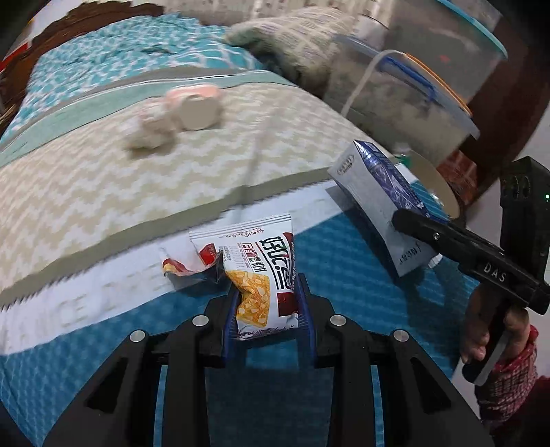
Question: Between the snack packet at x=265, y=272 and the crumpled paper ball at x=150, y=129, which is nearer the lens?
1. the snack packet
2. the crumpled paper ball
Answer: 1. the snack packet

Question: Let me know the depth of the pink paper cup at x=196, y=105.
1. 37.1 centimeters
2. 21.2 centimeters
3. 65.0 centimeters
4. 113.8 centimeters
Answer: 2. 21.2 centimeters

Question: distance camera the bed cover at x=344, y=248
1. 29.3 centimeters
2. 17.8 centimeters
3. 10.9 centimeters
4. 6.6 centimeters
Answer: 2. 17.8 centimeters

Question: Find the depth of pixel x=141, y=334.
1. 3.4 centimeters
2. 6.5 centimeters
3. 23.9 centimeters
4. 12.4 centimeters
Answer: 2. 6.5 centimeters

